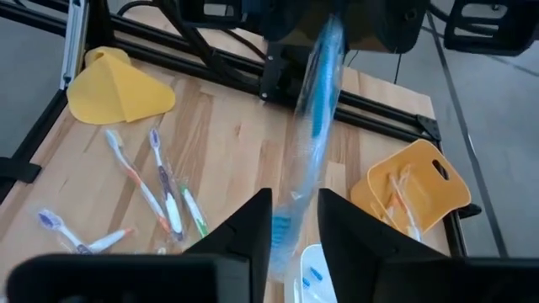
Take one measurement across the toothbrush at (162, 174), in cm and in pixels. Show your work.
Actual span ≈ 18.4 cm
Edge pixels: (151, 129), (180, 240)
Apparent span = sqrt((180 - 151)^2 + (240 - 129)^2) = 115 px
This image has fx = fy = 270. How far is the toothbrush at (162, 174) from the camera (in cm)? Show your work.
Depth = focal length * actual span / apparent span = 270 * 18.4 / 115 = 43.2 cm
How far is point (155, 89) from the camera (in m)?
0.453
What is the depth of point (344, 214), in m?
0.081
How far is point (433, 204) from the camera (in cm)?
54.7
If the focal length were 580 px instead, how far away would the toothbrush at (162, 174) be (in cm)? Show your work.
Depth = focal length * actual span / apparent span = 580 * 18.4 / 115 = 92.8 cm
